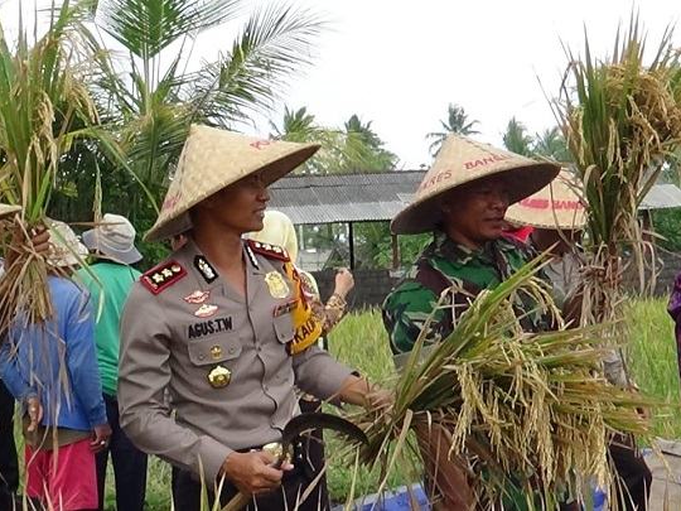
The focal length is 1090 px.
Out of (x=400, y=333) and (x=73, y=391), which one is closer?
(x=400, y=333)

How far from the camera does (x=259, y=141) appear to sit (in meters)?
2.85

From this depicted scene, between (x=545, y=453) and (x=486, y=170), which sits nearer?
(x=545, y=453)

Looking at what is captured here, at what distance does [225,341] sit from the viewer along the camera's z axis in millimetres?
2663

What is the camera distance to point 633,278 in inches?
124

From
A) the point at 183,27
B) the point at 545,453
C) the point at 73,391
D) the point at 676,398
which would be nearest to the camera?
the point at 545,453

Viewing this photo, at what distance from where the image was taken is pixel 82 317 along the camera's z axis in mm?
3833

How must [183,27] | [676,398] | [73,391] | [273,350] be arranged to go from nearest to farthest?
[273,350] < [73,391] < [676,398] < [183,27]

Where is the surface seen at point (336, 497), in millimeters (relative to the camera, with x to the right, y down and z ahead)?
(-21, 1133, 5118)

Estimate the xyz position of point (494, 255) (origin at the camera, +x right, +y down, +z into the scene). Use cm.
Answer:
(43, 0, 307)

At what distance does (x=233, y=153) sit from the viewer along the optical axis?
9.02ft

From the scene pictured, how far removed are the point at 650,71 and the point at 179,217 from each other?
4.51ft

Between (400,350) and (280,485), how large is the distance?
48 cm

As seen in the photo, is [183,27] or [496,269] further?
[183,27]

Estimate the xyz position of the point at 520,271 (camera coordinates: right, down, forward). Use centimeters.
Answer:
(40, 4, 242)

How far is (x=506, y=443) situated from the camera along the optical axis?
2399 millimetres

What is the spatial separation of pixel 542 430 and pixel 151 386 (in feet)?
2.98

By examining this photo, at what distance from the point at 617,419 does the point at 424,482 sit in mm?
498

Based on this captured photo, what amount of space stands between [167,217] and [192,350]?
1.12 ft

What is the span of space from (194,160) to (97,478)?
6.78 ft

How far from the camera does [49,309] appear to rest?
2765 millimetres

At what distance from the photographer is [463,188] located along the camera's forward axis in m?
3.06

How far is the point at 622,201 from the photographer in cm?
304
